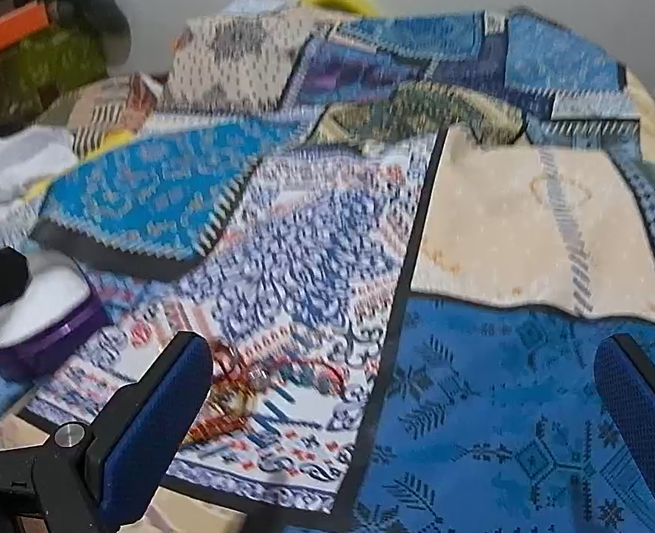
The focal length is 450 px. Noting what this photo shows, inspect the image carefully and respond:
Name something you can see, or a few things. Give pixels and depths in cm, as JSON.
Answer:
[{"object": "jewelry", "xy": [260, 383], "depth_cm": 21.0}, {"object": "box", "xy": [45, 313], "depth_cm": 27.5}, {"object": "bed", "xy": [561, 196], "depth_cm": 32.3}]

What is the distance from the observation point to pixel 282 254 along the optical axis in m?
0.263

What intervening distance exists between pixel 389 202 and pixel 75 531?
0.890ft

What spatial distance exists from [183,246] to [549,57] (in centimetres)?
63.6

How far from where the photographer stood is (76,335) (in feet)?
0.880

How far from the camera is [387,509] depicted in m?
0.138

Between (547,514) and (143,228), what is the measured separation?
1.177 feet

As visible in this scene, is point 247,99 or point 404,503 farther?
point 247,99

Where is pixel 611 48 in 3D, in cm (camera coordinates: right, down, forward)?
(97.8, -75.0, 122.2)

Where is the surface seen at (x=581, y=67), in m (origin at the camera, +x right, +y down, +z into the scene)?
(0.406, -0.318, 0.600)

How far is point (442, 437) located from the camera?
0.556 feet

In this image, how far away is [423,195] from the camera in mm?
309

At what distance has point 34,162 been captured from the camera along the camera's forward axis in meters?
0.856

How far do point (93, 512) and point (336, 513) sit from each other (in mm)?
100

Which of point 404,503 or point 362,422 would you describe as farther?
point 362,422

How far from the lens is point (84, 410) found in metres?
0.194

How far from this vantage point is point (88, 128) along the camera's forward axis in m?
0.986
